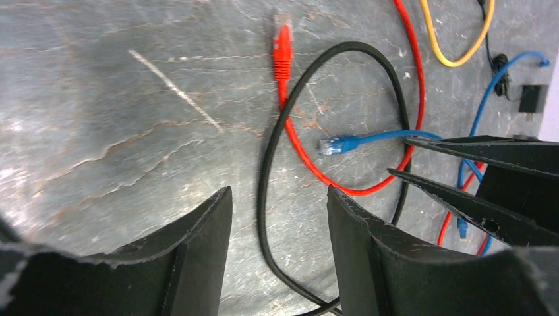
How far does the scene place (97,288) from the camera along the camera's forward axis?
4.5cm

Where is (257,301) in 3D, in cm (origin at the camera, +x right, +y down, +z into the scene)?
(-2.3, 12.0, 23.8)

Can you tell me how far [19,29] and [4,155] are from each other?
0.190ft

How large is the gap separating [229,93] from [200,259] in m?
0.126

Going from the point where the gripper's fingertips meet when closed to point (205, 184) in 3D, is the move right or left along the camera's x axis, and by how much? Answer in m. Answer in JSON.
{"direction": "left", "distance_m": 0.051}

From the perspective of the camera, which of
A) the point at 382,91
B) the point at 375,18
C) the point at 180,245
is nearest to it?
the point at 180,245

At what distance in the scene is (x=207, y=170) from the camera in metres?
0.191

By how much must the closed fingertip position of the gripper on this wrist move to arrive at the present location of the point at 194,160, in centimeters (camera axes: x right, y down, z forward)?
(-5.6, -1.8, 3.5)

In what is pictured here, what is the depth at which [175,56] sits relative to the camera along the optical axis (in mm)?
166

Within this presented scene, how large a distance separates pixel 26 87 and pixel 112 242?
9.1 cm

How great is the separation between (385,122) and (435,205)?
17.4 centimetres

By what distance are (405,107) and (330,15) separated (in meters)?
0.128

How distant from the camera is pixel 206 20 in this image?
6.77 inches

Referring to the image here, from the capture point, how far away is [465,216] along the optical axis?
0.208 metres

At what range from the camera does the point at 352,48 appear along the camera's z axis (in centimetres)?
21.8

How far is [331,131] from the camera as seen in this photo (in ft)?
0.818

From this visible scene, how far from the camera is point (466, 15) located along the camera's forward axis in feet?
1.115

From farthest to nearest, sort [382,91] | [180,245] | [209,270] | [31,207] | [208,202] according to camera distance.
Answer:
[382,91]
[31,207]
[208,202]
[209,270]
[180,245]

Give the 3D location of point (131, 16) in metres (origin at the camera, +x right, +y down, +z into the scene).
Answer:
(-0.081, -0.076, 0.150)

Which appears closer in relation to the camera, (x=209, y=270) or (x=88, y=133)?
(x=209, y=270)

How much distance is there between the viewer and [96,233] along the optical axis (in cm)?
16.0

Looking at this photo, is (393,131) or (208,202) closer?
(208,202)

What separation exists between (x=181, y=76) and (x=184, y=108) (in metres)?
0.019

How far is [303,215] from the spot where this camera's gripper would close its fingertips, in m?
0.106

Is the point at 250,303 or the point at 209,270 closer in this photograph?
the point at 209,270

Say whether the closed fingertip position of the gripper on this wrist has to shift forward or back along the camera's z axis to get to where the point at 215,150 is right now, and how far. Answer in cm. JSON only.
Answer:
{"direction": "forward", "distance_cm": 4.2}

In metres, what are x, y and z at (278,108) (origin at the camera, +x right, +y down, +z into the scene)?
(-0.004, -0.038, 0.213)
